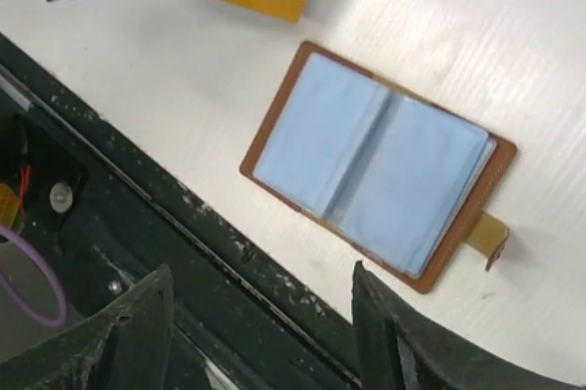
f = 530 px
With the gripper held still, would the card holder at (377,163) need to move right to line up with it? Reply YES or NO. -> NO
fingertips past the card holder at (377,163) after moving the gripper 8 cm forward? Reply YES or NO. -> NO
